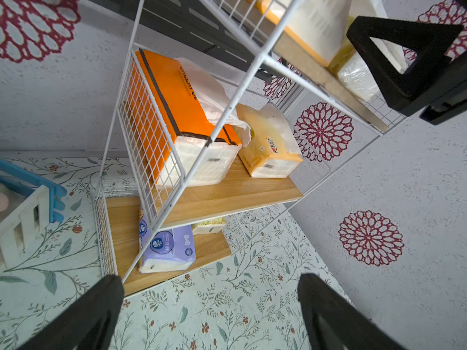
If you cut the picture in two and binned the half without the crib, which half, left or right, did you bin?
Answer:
Right.
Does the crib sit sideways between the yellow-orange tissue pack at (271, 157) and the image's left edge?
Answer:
Yes.
